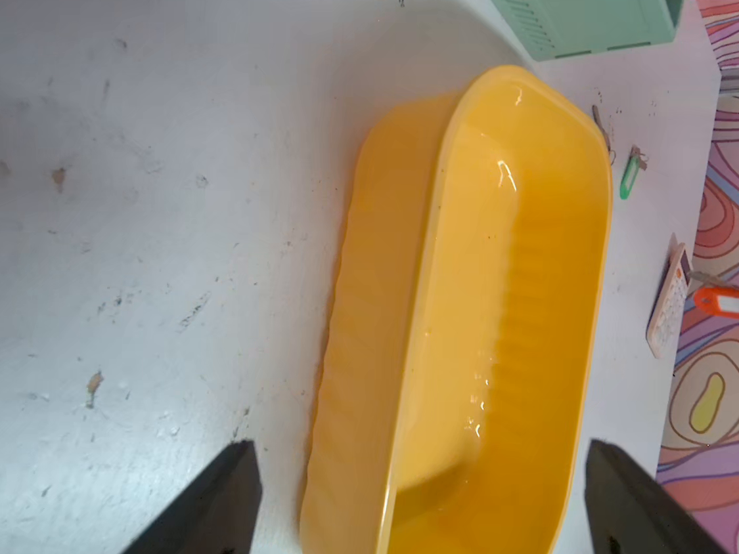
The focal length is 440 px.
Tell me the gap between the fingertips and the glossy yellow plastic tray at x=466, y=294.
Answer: 18.5 cm.
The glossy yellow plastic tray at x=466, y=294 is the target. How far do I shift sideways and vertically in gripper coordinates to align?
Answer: 3.1 cm to the right / 7.6 cm down.
